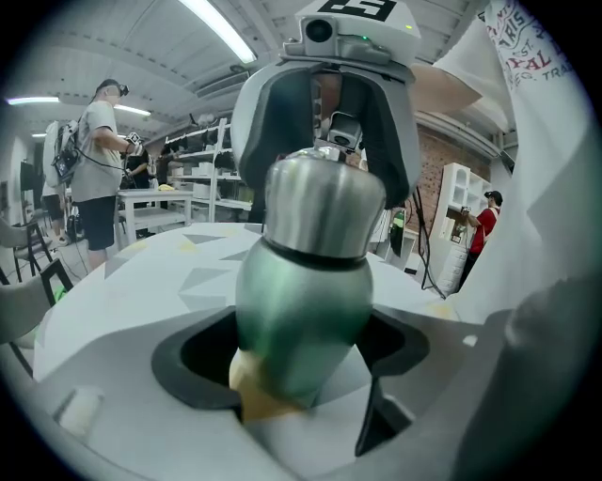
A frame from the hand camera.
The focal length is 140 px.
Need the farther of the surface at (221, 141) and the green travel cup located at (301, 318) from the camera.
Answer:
The surface at (221, 141).
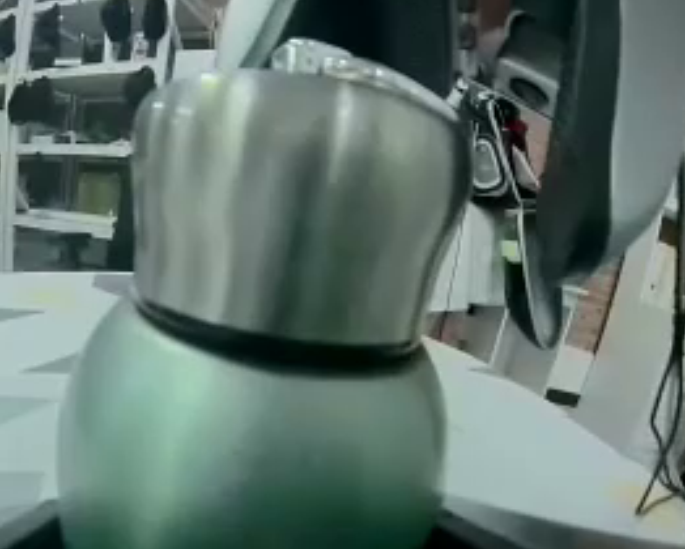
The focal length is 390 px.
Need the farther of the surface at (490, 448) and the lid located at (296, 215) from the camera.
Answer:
The surface at (490, 448).
